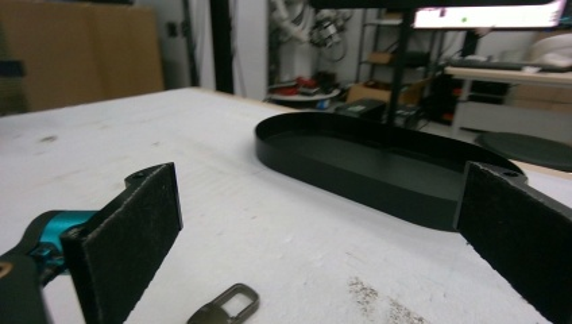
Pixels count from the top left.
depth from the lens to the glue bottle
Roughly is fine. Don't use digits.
glue bottle not found
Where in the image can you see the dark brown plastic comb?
not in this picture
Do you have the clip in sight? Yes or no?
yes
